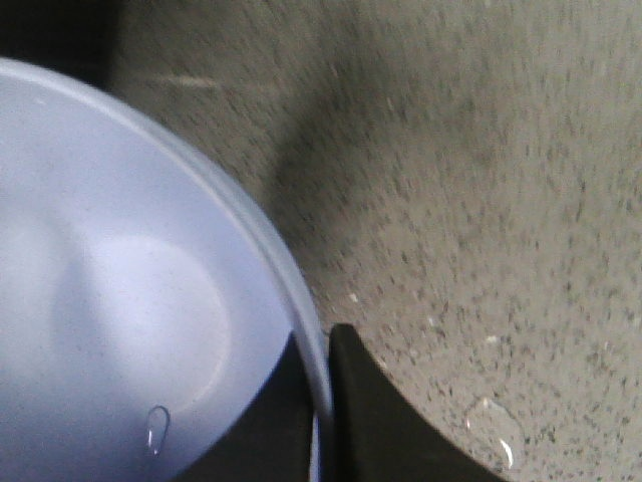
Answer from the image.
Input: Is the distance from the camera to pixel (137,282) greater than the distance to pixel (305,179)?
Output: Nope.
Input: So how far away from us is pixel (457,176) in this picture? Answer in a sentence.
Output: Pixel (457,176) sits about 0.23 m away.
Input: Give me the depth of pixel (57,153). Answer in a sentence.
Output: That's 0.13 m.
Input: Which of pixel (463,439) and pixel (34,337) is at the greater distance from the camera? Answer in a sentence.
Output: Pixel (463,439) is the farther one.
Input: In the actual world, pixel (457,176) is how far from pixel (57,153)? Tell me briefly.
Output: Around 0.16 m, point to point.
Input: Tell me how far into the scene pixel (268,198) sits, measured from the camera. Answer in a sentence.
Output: It's about 0.24 m away.
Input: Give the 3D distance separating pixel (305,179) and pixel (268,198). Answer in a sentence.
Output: It's about 0.02 m.
